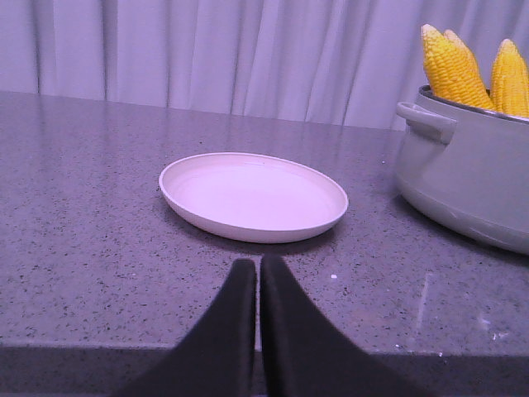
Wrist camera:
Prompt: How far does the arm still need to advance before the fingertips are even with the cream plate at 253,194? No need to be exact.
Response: Approximately 323 millimetres.

